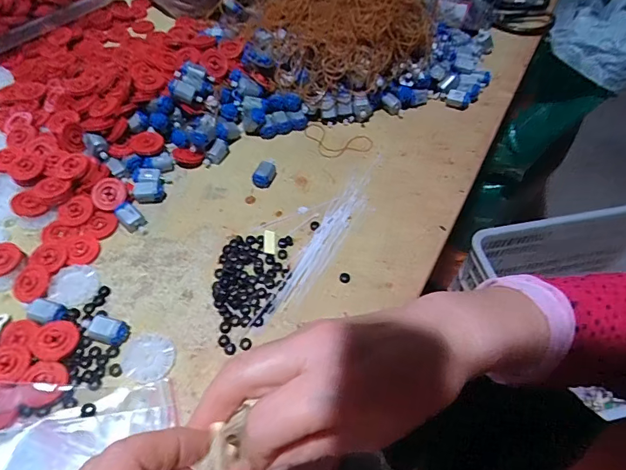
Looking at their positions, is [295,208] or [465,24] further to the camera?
[465,24]

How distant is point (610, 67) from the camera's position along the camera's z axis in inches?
25.48

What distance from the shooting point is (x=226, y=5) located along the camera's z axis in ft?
1.96

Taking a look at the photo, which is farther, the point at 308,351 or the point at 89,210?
the point at 89,210

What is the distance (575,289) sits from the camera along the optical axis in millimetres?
309

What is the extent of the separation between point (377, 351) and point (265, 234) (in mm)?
231

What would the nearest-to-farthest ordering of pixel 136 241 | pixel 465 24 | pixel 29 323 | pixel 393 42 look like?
pixel 29 323, pixel 136 241, pixel 393 42, pixel 465 24

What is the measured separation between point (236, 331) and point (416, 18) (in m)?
0.40

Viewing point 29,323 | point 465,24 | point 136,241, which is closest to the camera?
point 29,323

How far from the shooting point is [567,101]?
71.6cm

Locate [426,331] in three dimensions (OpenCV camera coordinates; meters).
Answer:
(0.059, 0.050, 0.222)

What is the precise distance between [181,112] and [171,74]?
0.139ft

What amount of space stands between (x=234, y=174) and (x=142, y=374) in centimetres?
22.2

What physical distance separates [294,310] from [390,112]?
11.62 inches

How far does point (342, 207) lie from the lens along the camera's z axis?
0.44 metres

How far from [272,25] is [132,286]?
0.35 meters

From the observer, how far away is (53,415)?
0.31 m

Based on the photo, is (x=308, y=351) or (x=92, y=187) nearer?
(x=308, y=351)

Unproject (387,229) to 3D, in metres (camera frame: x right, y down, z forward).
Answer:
(0.074, -0.006, 0.425)

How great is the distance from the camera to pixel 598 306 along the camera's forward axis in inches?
11.97

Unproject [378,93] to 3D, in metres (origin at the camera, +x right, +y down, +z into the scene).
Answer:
(0.078, -0.170, 0.517)

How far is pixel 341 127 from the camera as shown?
51.7 centimetres

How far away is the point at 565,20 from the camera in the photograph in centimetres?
71.1
